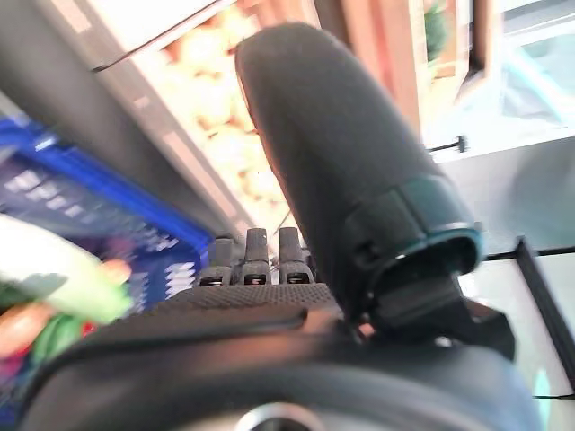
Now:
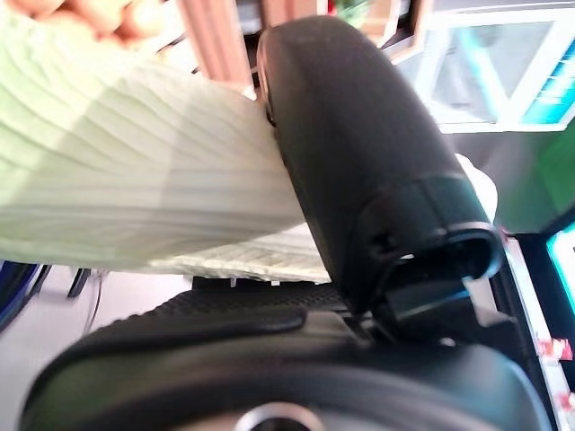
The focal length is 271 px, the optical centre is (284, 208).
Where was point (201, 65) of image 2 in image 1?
hidden
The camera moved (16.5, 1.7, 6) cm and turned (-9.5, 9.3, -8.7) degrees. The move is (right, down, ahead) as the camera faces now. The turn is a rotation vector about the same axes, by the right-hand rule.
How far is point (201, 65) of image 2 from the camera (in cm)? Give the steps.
Same point in image 1: hidden, so can't triangulate
Depth ≈ 61.8 cm
